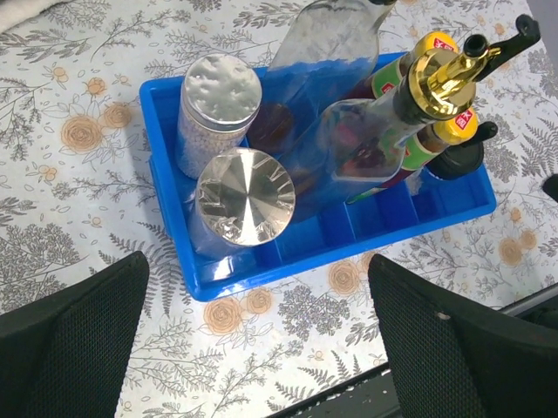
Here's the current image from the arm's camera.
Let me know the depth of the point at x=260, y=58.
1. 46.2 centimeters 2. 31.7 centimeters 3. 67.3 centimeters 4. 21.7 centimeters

1

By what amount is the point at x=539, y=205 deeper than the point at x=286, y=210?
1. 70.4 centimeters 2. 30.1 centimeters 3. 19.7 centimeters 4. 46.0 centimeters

2

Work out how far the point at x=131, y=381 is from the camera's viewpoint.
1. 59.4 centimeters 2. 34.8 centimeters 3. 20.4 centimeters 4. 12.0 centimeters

2

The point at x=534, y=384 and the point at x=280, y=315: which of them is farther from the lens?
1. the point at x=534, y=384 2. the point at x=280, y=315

2

